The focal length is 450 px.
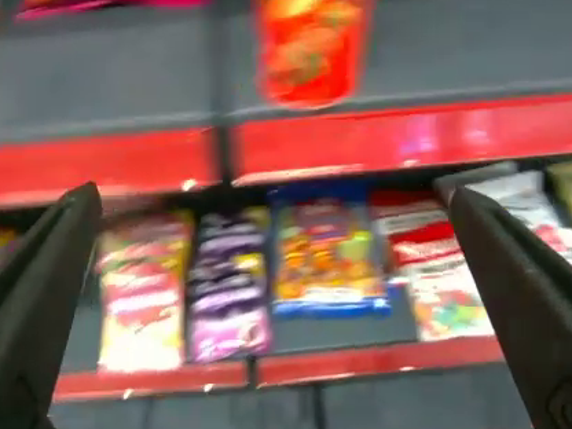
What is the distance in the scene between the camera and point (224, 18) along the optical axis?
1.252 feet

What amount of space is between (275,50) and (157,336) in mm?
461

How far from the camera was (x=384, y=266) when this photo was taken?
0.684 meters

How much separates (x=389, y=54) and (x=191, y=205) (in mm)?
509

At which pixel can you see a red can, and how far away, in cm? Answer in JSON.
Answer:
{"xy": [311, 28], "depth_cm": 25.7}

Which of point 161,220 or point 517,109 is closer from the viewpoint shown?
point 517,109

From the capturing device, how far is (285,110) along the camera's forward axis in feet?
0.961

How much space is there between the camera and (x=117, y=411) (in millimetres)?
927

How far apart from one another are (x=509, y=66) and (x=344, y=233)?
0.409 metres

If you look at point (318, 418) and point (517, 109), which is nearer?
point (517, 109)

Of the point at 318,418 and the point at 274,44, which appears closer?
the point at 274,44

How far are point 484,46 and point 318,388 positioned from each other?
0.824m

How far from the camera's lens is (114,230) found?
728 mm

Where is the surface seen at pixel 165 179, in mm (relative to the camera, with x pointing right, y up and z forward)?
(-82, 23, 298)

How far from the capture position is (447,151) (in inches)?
12.13

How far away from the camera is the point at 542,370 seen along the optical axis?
0.093 metres

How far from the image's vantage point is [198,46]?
0.353 meters

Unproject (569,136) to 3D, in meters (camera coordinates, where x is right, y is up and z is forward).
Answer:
(0.187, 0.051, 0.313)
